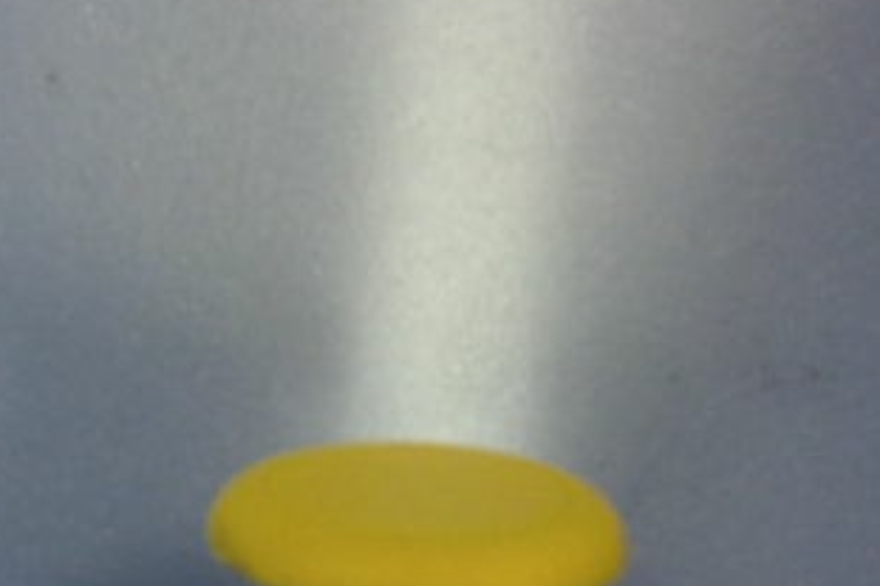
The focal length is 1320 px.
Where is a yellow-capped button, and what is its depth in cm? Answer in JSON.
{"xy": [386, 542], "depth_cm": 13.3}
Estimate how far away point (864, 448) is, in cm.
16.8
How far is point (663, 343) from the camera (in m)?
0.167
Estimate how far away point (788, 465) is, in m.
0.170
